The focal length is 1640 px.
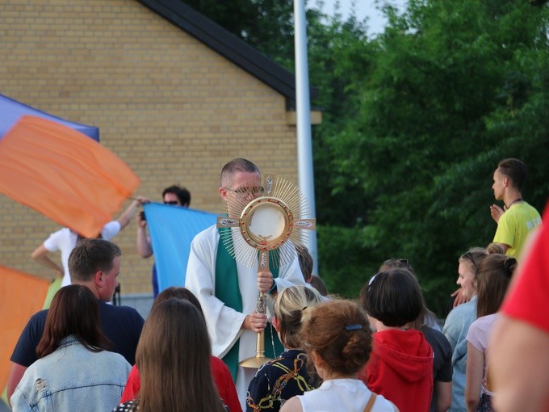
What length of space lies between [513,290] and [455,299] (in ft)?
31.8

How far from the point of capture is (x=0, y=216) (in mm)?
26407

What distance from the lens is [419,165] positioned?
28700 mm

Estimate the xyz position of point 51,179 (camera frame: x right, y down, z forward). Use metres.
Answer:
(-1.97, -0.23, 14.47)

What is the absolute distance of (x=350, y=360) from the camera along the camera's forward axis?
630cm

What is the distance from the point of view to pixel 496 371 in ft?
8.51

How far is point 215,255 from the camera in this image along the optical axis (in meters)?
10.4

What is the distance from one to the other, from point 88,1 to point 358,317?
2109 centimetres

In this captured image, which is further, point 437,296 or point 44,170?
point 437,296

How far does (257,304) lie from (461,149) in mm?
18503

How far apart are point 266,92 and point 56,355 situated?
792 inches

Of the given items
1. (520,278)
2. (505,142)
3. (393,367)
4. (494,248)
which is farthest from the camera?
(505,142)

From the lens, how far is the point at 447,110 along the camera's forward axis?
28.6 m

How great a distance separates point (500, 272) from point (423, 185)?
20.2m

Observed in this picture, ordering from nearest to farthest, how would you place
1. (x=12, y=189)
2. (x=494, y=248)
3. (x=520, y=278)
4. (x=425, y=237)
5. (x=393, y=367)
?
(x=520, y=278), (x=393, y=367), (x=494, y=248), (x=12, y=189), (x=425, y=237)

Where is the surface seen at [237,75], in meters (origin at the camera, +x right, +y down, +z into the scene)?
(-0.61, -2.18, 27.32)

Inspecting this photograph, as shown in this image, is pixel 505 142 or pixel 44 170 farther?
pixel 505 142

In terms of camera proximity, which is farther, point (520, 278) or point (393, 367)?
point (393, 367)

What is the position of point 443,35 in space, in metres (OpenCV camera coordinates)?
(2.94, -2.96, 28.50)

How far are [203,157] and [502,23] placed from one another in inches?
240

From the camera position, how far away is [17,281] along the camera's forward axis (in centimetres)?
1441

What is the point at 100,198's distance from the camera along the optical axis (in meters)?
14.8

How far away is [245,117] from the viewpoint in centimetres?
2738
